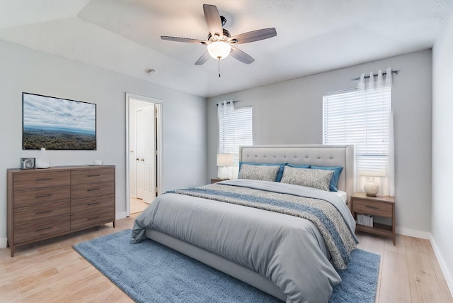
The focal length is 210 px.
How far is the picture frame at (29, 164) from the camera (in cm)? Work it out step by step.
Opposite edges: (20, 163), (35, 163)
True span ≈ 19.2 cm
Span in the image = 35 − 20 = 15 px
Depth = focal length × true span ÷ span in the image = 210 × 19.2 ÷ 15 = 268.8 cm
